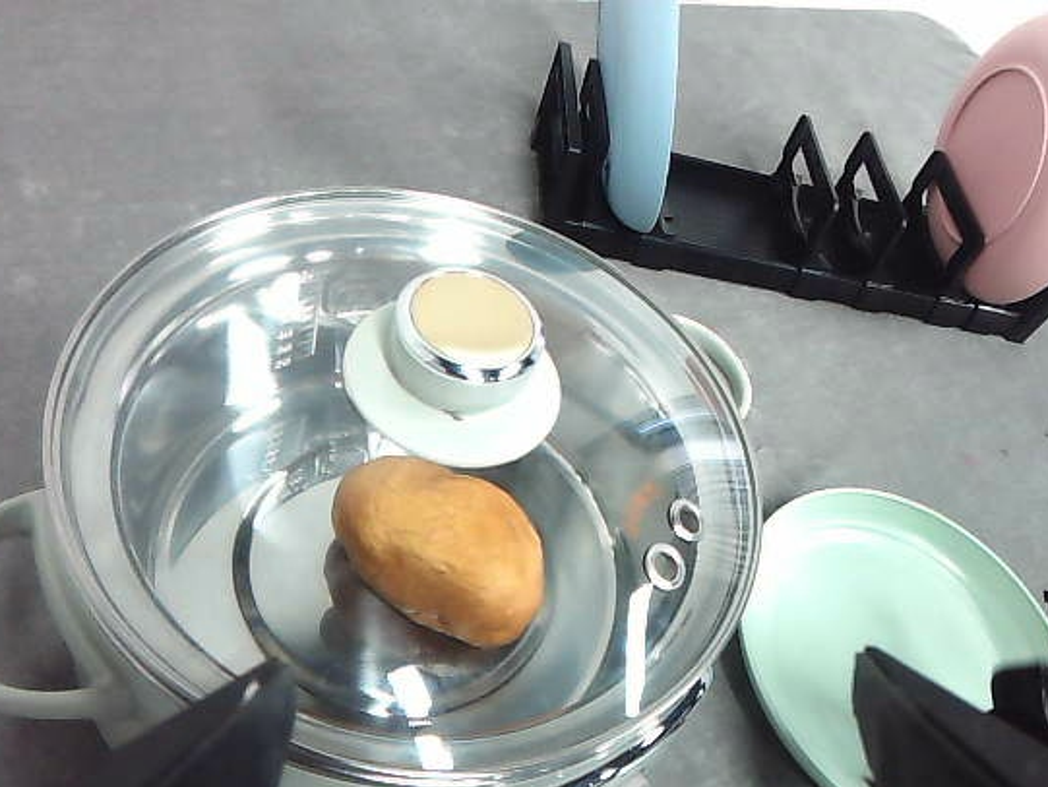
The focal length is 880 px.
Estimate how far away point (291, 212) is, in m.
0.34
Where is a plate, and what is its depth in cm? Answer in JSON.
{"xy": [864, 570], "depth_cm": 52.2}
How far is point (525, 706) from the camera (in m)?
0.37
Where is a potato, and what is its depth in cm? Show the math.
Pixel: (438, 541)
Endpoints: (333, 504), (544, 588)
Span in the image = sqrt((544 - 333)^2 + (588 - 504)^2) = 227 px
True span ≈ 8.9 cm
Depth = focal length * true span / span in the image = 880 * 8.9 / 227 = 34.5 cm
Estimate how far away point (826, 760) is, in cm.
43.7
